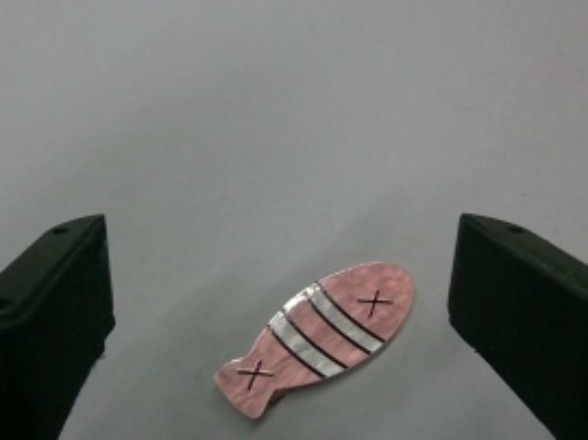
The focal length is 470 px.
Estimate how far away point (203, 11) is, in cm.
17.5
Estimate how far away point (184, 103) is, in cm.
16.0
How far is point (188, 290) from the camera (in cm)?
13.5
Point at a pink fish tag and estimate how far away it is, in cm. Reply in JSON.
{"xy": [338, 321], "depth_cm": 12.6}
